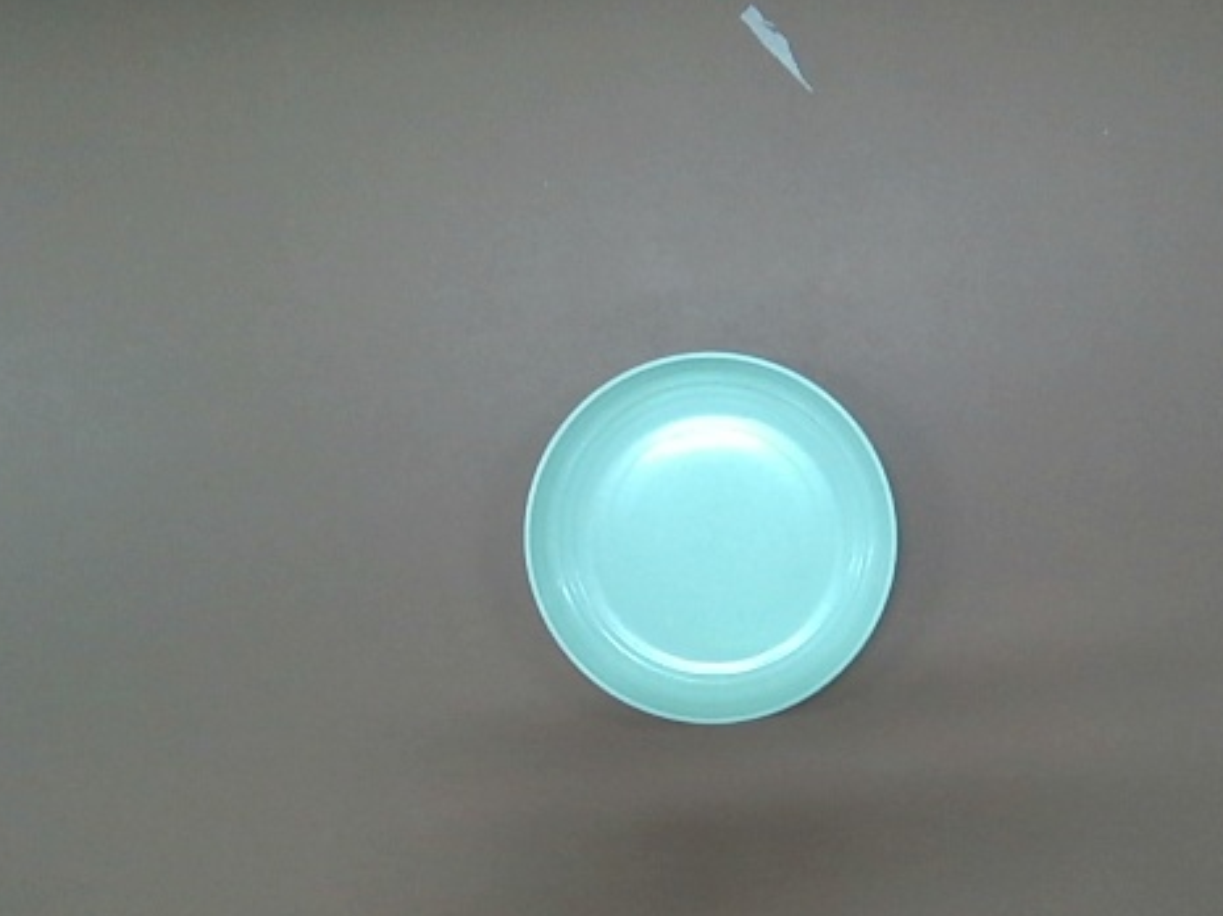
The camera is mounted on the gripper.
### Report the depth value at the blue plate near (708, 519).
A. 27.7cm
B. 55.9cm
B. 55.9cm

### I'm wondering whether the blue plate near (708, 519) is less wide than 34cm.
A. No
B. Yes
B. Yes

